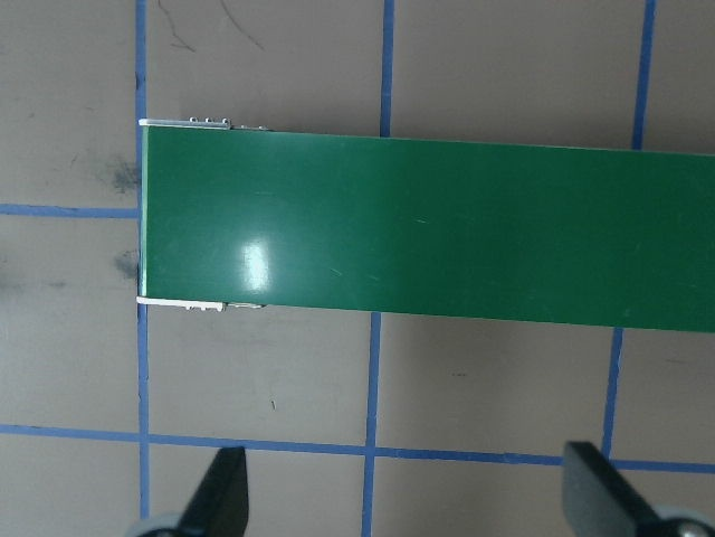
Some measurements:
Estimate the camera's range to the point at (x=513, y=248). (Unit: centimeters) Leave out the unit. 44
The point at (x=317, y=65) to the point at (x=270, y=357), how far? (Unit: centimeters) Leave out the unit. 30
Looking at this photo, would you say the point at (x=566, y=217) is nearer to the camera than the point at (x=358, y=491)? Yes.
How far is the point at (x=358, y=491) from the point at (x=566, y=217)? (Unit: centimeters) Leave out the unit. 35
